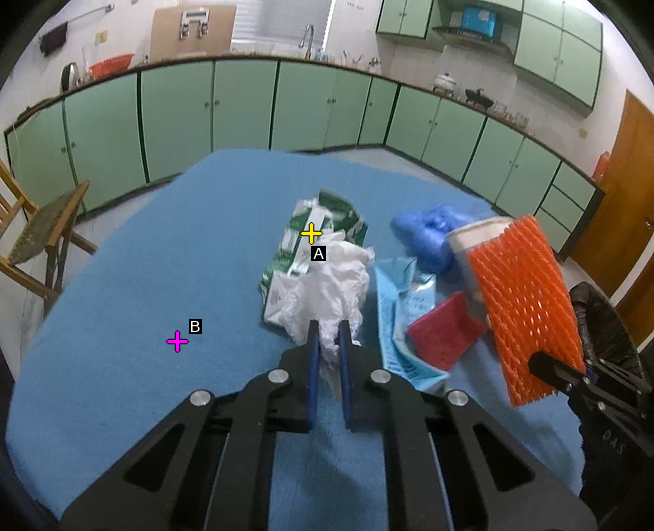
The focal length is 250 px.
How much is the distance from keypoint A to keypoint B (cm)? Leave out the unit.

14.5

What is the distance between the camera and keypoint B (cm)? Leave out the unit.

15.4

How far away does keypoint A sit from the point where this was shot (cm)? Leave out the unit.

22.4

